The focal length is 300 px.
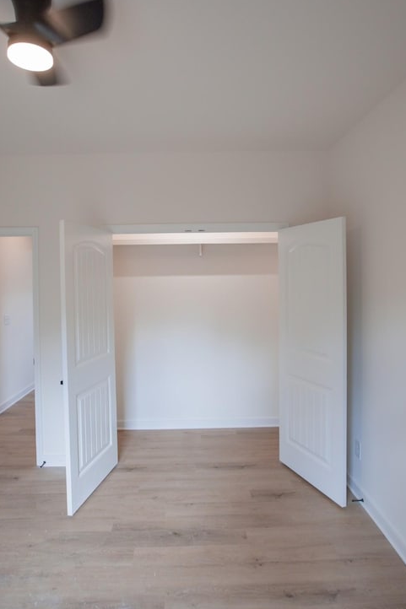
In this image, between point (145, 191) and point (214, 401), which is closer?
point (145, 191)

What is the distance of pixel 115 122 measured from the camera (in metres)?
1.94

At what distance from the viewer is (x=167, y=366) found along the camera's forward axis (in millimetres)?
3312

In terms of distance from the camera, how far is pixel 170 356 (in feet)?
10.8

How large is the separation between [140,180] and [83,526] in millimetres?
2521

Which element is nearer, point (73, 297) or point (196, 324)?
point (73, 297)

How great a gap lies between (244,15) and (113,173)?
1631 millimetres

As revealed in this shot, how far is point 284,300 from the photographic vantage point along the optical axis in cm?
252

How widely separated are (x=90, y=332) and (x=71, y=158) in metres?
1.49

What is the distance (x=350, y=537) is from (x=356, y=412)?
73cm

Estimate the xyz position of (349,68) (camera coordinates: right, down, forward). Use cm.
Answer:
(76, -123, 145)

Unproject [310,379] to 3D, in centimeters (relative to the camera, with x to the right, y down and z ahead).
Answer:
(81, 55, 234)

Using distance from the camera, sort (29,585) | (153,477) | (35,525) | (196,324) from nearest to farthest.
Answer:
(29,585) → (35,525) → (153,477) → (196,324)

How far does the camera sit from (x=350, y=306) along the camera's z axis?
2.26 meters

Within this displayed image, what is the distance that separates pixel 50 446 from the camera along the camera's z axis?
270 cm

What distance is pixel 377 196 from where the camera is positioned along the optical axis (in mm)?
1868

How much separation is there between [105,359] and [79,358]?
0.35 m

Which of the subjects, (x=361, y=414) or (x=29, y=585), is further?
(x=361, y=414)

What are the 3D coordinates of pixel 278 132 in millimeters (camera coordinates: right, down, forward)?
(558, -1289, 2130)

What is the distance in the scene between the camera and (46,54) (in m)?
1.04

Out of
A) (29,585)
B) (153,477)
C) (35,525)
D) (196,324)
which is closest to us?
(29,585)

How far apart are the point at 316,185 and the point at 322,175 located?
0.10 metres

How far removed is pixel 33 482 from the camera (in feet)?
8.28
